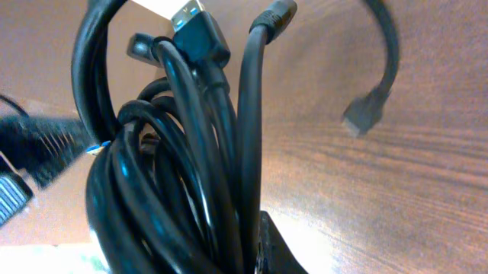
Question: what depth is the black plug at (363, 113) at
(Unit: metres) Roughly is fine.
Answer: 0.23

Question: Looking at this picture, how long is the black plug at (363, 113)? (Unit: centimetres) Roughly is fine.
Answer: 4

